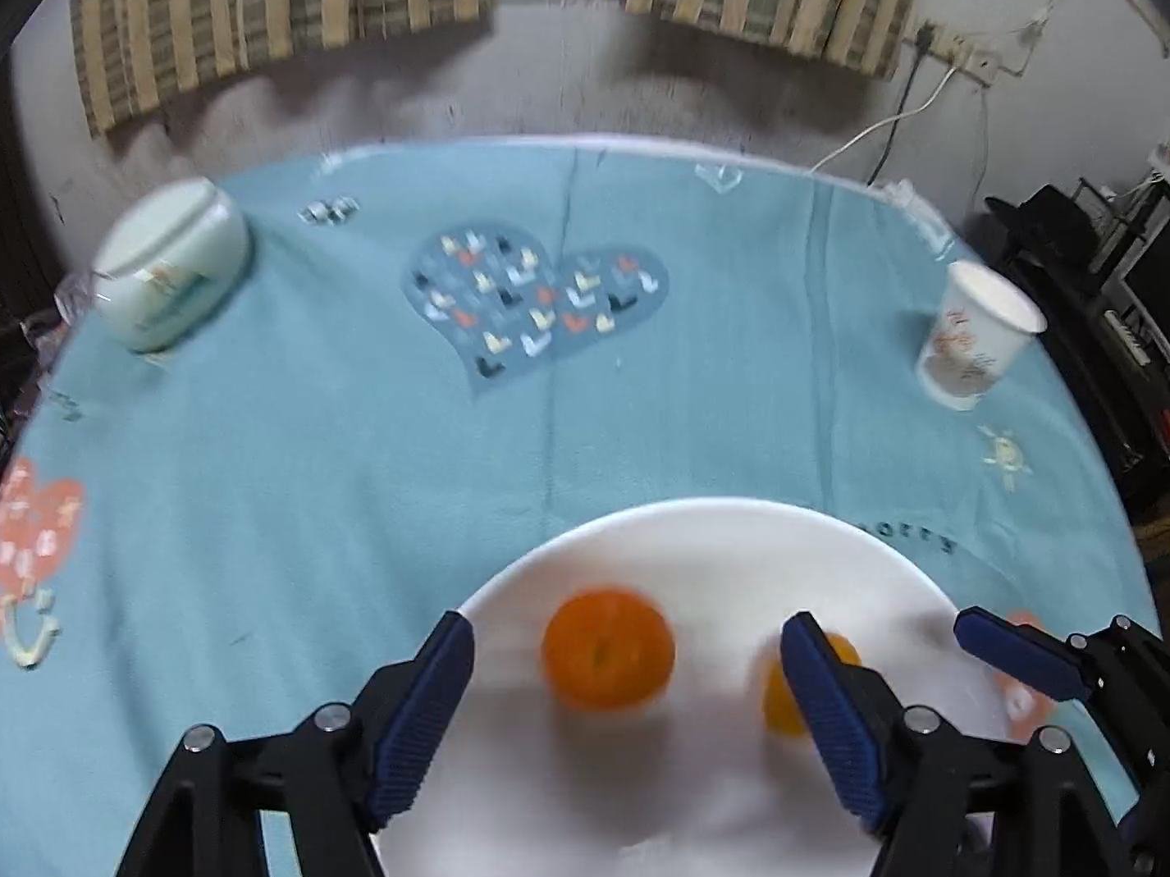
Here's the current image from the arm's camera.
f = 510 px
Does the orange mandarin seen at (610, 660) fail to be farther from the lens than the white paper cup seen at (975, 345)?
yes
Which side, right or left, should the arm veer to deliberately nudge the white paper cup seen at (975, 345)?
right
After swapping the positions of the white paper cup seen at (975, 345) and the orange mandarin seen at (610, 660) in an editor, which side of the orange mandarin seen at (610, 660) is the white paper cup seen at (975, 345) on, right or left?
left
